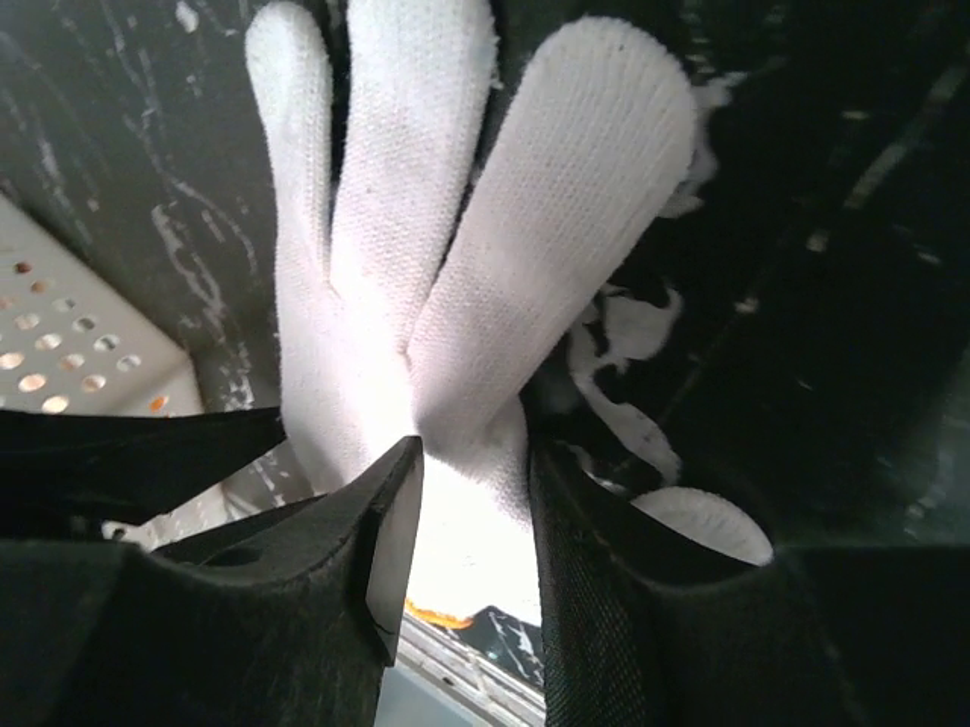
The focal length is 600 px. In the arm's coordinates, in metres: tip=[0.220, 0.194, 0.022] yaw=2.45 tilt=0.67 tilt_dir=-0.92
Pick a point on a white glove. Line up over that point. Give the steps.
White glove: pixel (402, 341)
Spot straight below the gripper: (476, 448)
Error right in the picture ≈ -0.019 m
Error up in the picture ≈ 0.027 m
Picture right, in the arm's axes = (cos(yaw), sin(yaw)) = (cos(2.45), sin(2.45)) = (-0.770, 0.638)
Picture up, in the arm's axes = (-sin(yaw), cos(yaw)) = (-0.638, -0.770)
Move = error right * picture right + error up * picture up = -0.019 * (-0.770, 0.638) + 0.027 * (-0.638, -0.770) = (-0.003, -0.033) m
Target = tip + move = (0.220, 0.194) + (-0.003, -0.033) = (0.217, 0.161) m
Length of the move = sqrt((-0.003)^2 + (-0.033)^2) = 0.033 m
Lined up to begin with (within 0.02 m)? 0.033 >= 0.02, so no
